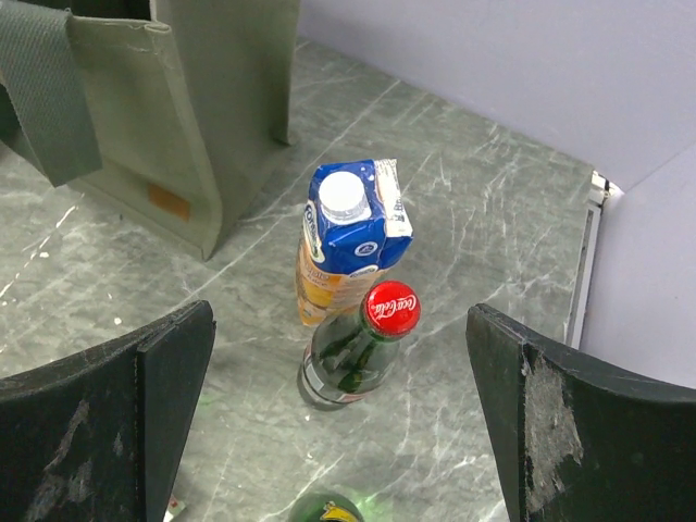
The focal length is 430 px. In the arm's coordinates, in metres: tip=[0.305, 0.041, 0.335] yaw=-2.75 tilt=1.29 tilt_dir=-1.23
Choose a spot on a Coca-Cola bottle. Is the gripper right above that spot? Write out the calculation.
Coca-Cola bottle: at (351, 352)
Where the gripper would land: (313, 373)
Error right in the picture ≈ 0.019 m
Error up in the picture ≈ 0.005 m
Picture right, in the arm's axes = (cos(yaw), sin(yaw)) = (cos(-2.75), sin(-2.75)) = (-0.924, -0.382)
Picture up, in the arm's axes = (-sin(yaw), cos(yaw)) = (0.382, -0.924)
Move = error right · picture right + error up · picture up = 0.019 · (-0.924, -0.382) + 0.005 · (0.382, -0.924) = (-0.016, -0.012) m
Target = tip + move = (0.305, 0.041) + (-0.016, -0.012) = (0.289, 0.029) m
Distance to move = √((-0.016)² + (-0.012)²) = 0.02000 m
Lined up (within 0.02 m)? 0.02000 ≥ 0.02, so no
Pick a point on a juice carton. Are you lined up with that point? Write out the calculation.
Juice carton: at (356, 225)
Where the gripper would land: (313, 373)
Error right in the picture ≈ 0.020 m
Error up in the picture ≈ 0.084 m
Picture right, in the arm's axes = (cos(yaw), sin(yaw)) = (cos(-2.75), sin(-2.75)) = (-0.924, -0.382)
Picture up, in the arm's axes = (-sin(yaw), cos(yaw)) = (0.382, -0.924)
Move = error right · picture right + error up · picture up = 0.020 · (-0.924, -0.382) + 0.084 · (0.382, -0.924) = (0.014, -0.085) m
Target = tip + move = (0.305, 0.041) + (0.014, -0.085) = (0.319, -0.044) m
Distance to move = √(0.014² + (-0.085)²) = 0.086 m
Lined up (within 0.02 m)? 0.086 ≥ 0.02, so no
